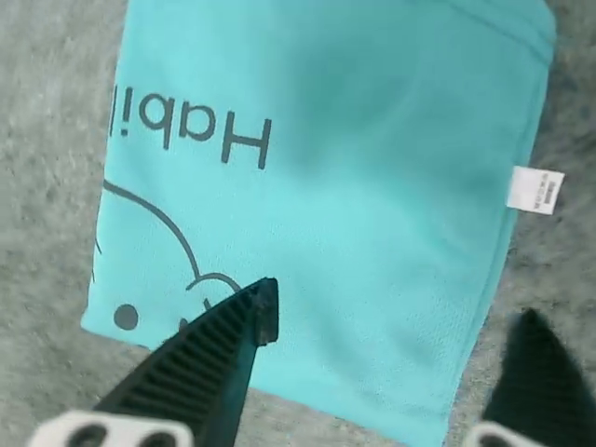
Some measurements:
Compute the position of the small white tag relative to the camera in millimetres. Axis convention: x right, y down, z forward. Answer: (86, -13, 159)
